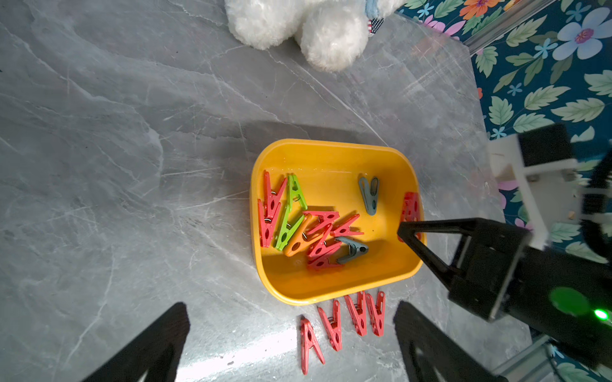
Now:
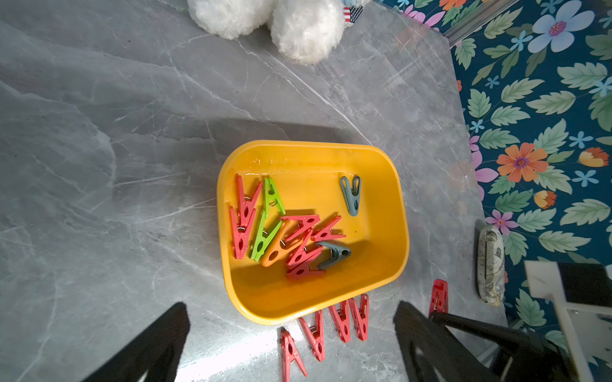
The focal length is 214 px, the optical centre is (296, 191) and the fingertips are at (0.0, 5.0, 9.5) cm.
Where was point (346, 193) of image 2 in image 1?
[365, 193]
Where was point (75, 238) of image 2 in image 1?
[128, 219]
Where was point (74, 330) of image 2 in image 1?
[125, 298]
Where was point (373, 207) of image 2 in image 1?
[390, 208]
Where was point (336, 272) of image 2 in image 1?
[353, 267]
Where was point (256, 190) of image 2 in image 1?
[282, 186]
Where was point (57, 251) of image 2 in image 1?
[115, 229]
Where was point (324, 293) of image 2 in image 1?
[342, 284]
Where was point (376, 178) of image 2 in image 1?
[395, 180]
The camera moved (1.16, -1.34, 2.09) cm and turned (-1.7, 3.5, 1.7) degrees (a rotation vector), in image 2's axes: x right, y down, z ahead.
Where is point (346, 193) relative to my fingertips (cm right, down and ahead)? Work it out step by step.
In image 1: (365, 193)
Lens distortion: small
Without the rotation = (365, 193) rotated by (1.7, -3.5, -1.7) degrees = (351, 185)
Disparity in y = 185 - 193 = -8 px, too small to triangulate
Depth by eye ≈ 31.9 cm
Right of the camera = (x - centre x) · depth / focal length = (346 - 296) · 31.9 / 214 = 7.5 cm
Down from the camera = (y - centre y) · depth / focal length = (193 - 191) · 31.9 / 214 = 0.3 cm
From the fingertips = (right, down, depth) - fingertips = (7.5, 0.3, 31.9) - (0.0, 5.0, 9.5) = (7.5, -4.7, 22.4) cm
Between the fingers? no
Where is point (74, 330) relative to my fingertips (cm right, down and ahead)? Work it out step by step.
In image 1: (125, 298)
Lens distortion: small
Without the rotation = (125, 298) rotated by (1.7, -3.5, -1.7) degrees = (109, 301)
Disparity in x = 109 - 74 = 35 px
Pixels from centre = 109 - 296 = -187 px
Depth = (focal length · move right - pixels from centre · move ahead) / disparity = (214 · 1.16 - (-187) · 2.09) / 35 = (248.24 - (-390.83)) / 35 = 639.07 / 35 = 18.3 cm
Right of the camera ≈ -19.1 cm
Down from the camera ≈ 11.2 cm
From the fingertips = (right, down, depth) - fingertips = (-19.1, 11.2, 18.3) - (0.0, 5.0, 9.5) = (-19.1, 6.2, 8.8) cm
Between the fingers? no
